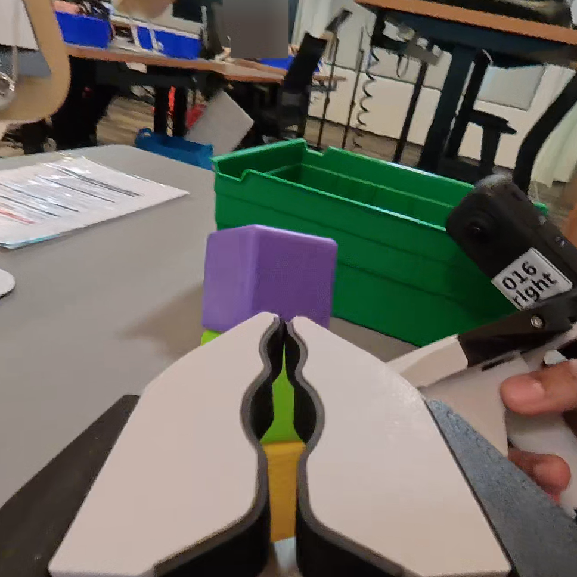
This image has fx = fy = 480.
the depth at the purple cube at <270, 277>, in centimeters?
Depth: 14.9 cm.
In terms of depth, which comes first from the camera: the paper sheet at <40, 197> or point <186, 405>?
Should be point <186, 405>.
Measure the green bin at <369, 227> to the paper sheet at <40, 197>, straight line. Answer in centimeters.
It comes to 38.2 cm.
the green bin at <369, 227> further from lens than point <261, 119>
no
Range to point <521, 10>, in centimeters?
It's roughly 154.7 cm from the lens.
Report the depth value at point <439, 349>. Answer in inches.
The camera is 8.2 in from point <439, 349>.
